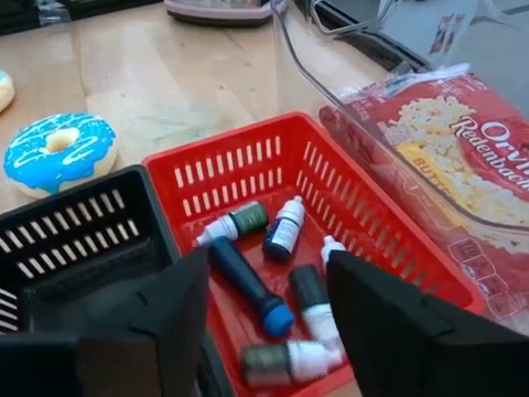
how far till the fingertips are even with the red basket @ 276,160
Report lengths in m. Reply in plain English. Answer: Ignoring sideways offset, the red basket @ 276,160 is ahead of the fingertips along the approach axis by 0.148 m.
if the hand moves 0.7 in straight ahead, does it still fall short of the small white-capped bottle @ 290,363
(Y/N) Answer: Y
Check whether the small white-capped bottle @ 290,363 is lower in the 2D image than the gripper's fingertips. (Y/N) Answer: Y.
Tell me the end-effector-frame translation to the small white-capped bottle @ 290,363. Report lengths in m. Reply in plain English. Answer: In the end effector's frame, the offset from the fingertips to the small white-capped bottle @ 290,363 is 0.018 m right, 0.079 m down and 0.038 m forward.
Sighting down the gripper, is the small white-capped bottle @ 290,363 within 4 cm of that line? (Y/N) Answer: N
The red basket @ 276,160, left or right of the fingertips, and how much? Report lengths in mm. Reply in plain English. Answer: The TCP must translate sideways to align with the red basket @ 276,160, by 20 mm right.
